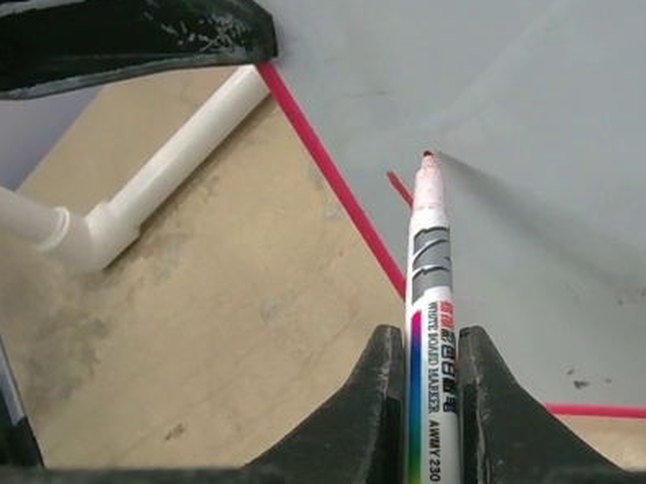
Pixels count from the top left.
depth at the short red stroke: 0.221 m
white marker position in the image: (430, 288)
the surface at (318, 339) vs the surface at (596, 288) nearer: the surface at (596, 288)
farther item, the surface at (26, 128) vs the surface at (80, 268): the surface at (26, 128)
